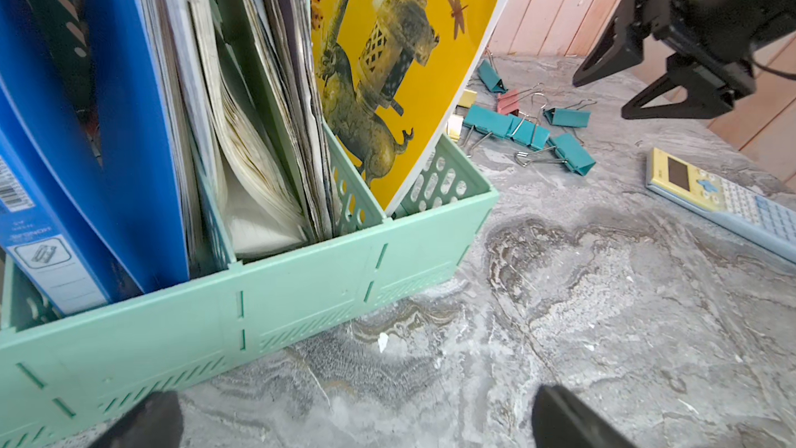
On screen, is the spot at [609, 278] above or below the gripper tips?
Above.
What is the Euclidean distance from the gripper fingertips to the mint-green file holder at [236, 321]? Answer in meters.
Approx. 0.108 m.
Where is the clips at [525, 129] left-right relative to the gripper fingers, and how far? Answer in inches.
Right by 7.6 in.
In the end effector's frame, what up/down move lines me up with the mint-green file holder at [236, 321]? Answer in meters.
Down by 0.050 m.
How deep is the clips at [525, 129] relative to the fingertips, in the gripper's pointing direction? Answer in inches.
Approx. 13.7 in.
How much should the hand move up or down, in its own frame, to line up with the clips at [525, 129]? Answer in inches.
Down by 1.9 in.
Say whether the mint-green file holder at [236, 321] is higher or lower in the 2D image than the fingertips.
Higher.
